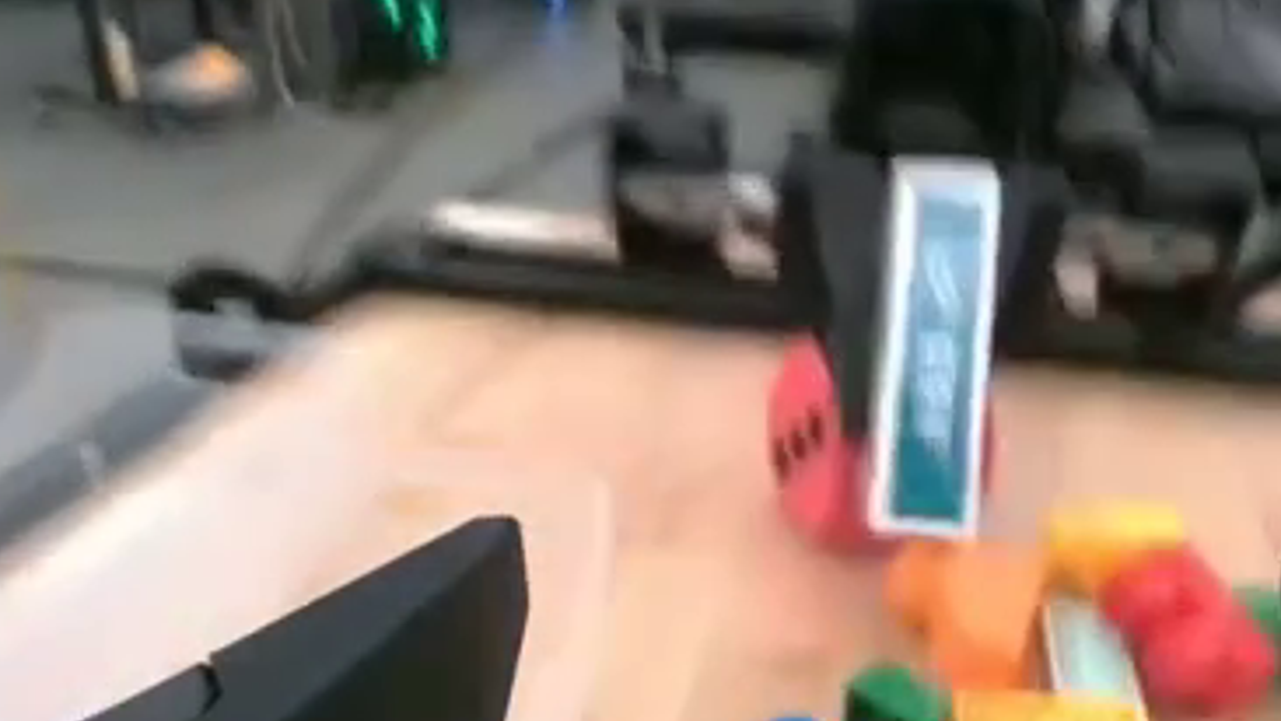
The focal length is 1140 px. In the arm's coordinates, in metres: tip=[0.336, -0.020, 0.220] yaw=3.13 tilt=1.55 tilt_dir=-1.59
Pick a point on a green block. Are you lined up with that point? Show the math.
Green block: at (897, 705)
Going straight down, the gripper lands: below the image
Error right in the image ≈ 0.037 m
Error up in the image ≈ 0.209 m
Image right, in the arm's axes = (cos(yaw), sin(yaw)) = (cos(3.13), sin(3.13)) = (-1.000, 0.012)
Image up, in the arm's axes = (-sin(yaw), cos(yaw)) = (-0.012, -1.000)
Move = error right × image right + error up × image up = 0.037 × (-1.000, 0.012) + 0.209 × (-0.012, -1.000) = (-0.040, -0.209) m
Target = tip + move = (0.336, -0.020) + (-0.040, -0.209) = (0.296, -0.229) m
Length of the move = √((-0.040)² + (-0.209)²) = 0.213 m
Lined up (within 0.02 m)? 0.213 ≥ 0.02, so no
